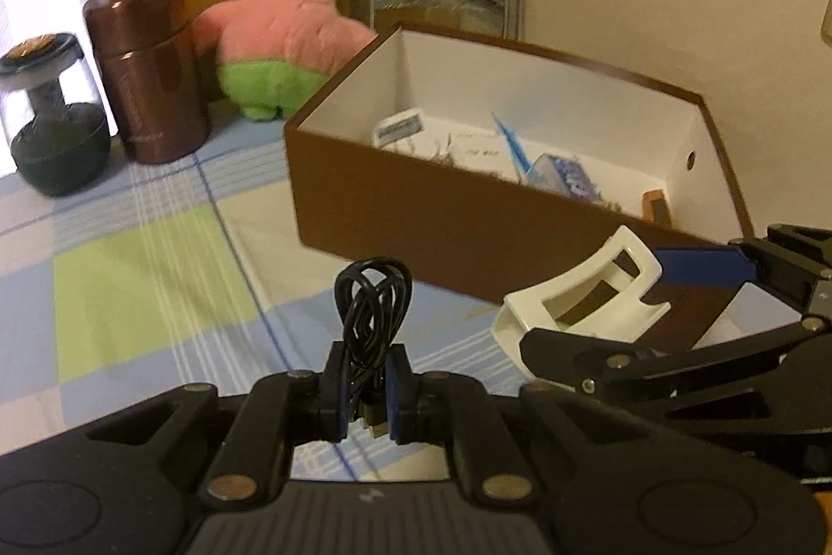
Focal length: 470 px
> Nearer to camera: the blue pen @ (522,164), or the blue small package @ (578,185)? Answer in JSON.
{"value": "blue small package"}
